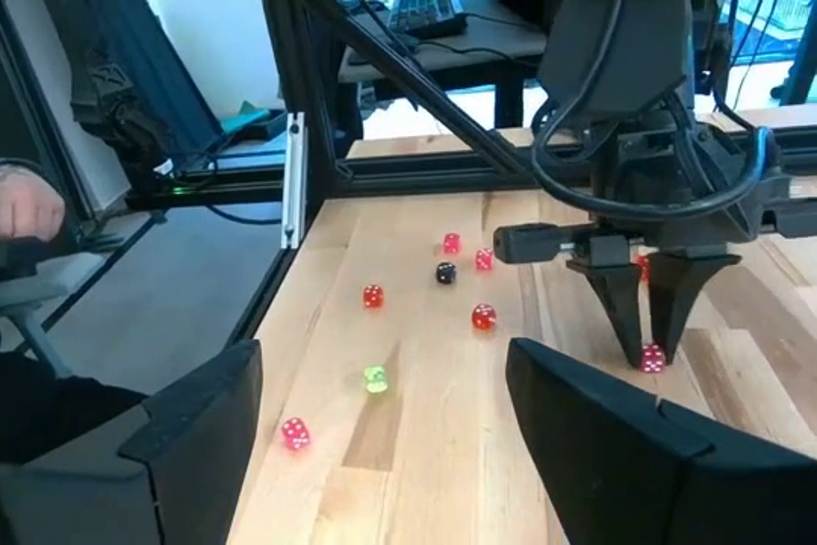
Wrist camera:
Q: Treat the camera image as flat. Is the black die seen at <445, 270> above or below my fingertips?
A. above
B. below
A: A. above
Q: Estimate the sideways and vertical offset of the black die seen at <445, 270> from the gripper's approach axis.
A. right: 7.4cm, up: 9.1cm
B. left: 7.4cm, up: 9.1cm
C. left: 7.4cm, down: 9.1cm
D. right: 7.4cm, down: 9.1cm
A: D. right: 7.4cm, down: 9.1cm
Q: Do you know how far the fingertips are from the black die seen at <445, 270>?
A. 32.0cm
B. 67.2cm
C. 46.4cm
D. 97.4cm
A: A. 32.0cm
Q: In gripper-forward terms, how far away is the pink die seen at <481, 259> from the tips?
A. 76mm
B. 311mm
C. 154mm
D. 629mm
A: B. 311mm
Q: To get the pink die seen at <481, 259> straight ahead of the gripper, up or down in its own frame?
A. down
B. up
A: A. down
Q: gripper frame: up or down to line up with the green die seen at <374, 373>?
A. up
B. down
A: B. down
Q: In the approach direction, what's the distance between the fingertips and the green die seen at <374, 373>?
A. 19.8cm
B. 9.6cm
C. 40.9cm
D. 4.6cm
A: A. 19.8cm
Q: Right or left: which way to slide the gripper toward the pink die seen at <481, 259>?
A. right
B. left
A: A. right
